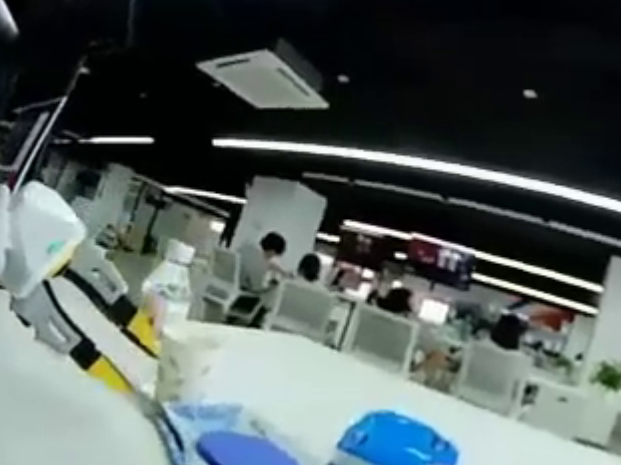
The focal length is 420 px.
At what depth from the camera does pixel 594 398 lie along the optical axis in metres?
2.385

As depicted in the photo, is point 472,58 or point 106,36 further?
point 472,58

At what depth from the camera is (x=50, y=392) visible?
0.335 m

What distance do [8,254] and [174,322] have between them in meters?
0.249

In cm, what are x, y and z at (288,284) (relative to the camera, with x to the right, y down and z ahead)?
(-16.5, 39.4, 320.1)

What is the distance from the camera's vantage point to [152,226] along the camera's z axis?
501.6 centimetres

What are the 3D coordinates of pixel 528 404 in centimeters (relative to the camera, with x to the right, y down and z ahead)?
(159.3, 119.4, 259.1)

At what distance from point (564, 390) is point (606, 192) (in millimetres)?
2136

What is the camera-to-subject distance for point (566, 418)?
2450 mm

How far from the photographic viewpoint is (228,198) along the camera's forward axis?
16.806 feet

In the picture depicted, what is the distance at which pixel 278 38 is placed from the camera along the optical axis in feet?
10.759

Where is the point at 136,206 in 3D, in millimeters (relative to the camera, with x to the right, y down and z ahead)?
(-2186, -373, 5049)

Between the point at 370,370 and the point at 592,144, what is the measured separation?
10.256 ft

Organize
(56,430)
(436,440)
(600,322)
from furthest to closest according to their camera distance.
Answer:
(600,322) > (436,440) > (56,430)

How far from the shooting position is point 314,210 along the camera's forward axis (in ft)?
15.999

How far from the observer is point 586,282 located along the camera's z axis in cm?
417.0

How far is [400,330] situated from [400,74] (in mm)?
2069

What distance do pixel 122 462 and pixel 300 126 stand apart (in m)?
4.626

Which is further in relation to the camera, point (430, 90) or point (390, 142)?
point (390, 142)

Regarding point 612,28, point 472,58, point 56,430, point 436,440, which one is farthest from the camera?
point 472,58

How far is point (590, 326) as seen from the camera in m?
3.997

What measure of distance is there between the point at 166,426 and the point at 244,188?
16.157ft

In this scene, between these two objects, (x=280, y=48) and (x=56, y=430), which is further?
(x=280, y=48)
